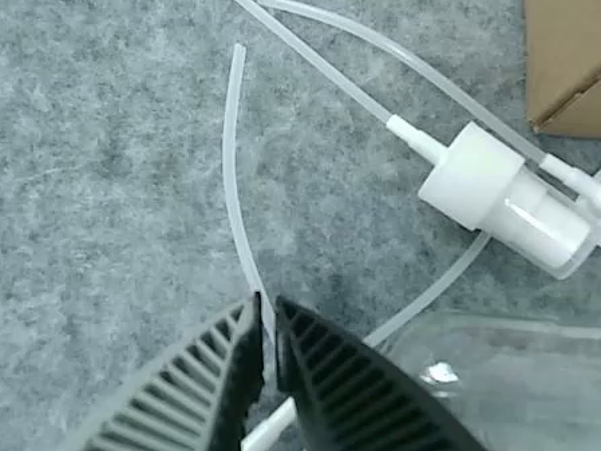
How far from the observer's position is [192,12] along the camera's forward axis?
0.190 meters

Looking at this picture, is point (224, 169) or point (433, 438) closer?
point (433, 438)

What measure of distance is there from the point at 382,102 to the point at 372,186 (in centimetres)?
2.7

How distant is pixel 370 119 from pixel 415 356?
0.072 metres

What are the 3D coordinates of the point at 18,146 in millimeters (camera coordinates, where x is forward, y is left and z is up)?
(181, 81, 23)

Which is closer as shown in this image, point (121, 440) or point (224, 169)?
point (121, 440)

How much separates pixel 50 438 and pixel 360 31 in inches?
5.81

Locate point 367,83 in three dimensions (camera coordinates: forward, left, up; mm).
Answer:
(185, -20, 43)

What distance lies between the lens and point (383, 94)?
0.604 ft

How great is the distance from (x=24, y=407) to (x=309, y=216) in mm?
94

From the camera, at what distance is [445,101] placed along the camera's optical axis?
0.185m

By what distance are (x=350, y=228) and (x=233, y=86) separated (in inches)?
2.20

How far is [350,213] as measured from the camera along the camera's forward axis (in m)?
0.178

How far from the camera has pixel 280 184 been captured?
17.9cm

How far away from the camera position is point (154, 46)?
18.6 centimetres

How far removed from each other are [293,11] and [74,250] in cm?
9.8

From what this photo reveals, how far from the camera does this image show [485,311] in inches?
6.78

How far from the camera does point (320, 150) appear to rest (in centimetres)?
18.2

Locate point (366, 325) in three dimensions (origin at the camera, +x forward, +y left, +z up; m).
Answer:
(0.171, -0.019, -0.029)

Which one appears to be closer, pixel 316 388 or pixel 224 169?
pixel 316 388

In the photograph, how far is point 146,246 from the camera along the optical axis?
17.6 cm
